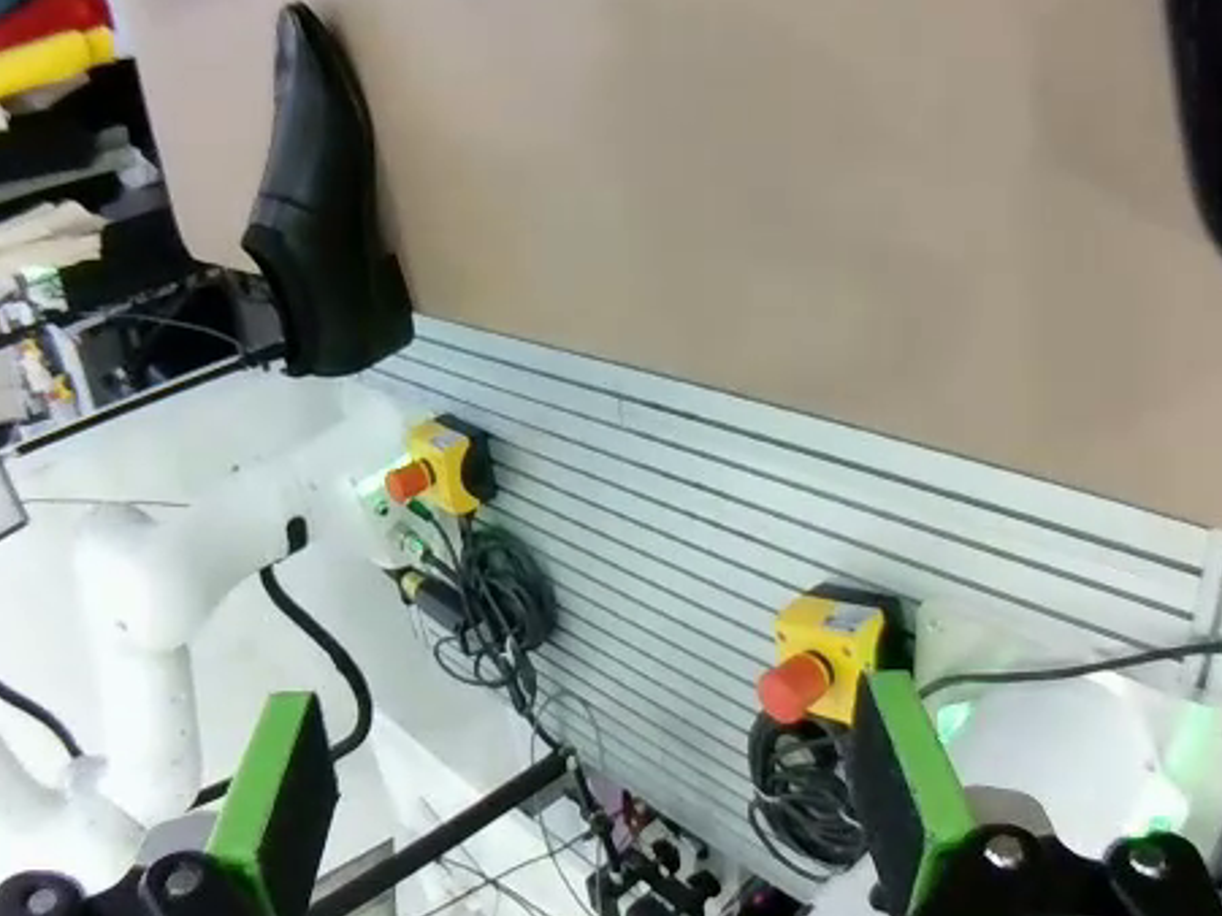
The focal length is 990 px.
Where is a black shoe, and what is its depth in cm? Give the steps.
Location: (312, 239)
Edge pixels: (255, 203), (374, 177)
Apparent size = √((374 − 255)² + (203 − 177)²) = 122 px
Actual size ≈ 8.8 cm
Depth = focal length × actual size / apparent size = 990 × 8.8 / 122 = 71.4 cm
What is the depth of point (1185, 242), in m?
0.293
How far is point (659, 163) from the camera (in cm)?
47.8
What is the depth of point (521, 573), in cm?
103.1
